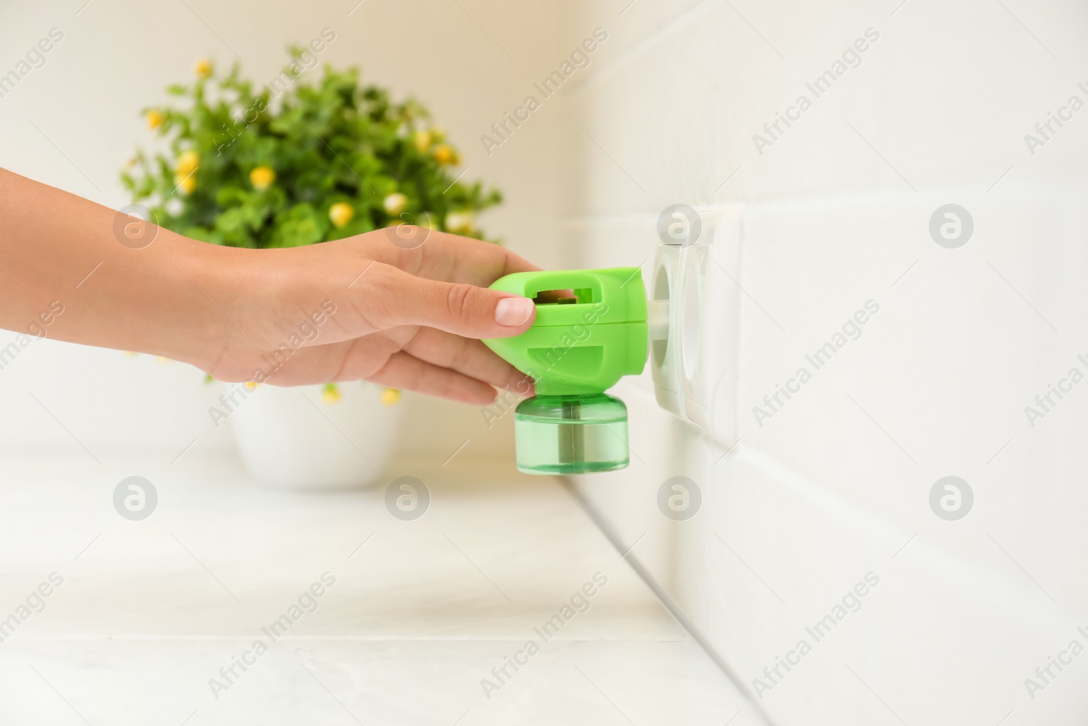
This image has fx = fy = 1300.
Would you mind estimating how wide the potted plant is? Answer in inches. Leave out the unit. -> 7.4
Please, the length of the white flower pot? Answer in inches. Leave out the unit. -> 3.5
What's the real length of the white electrical socket, longest dimension? Answer in inches. Leave out the unit. -> 3.1
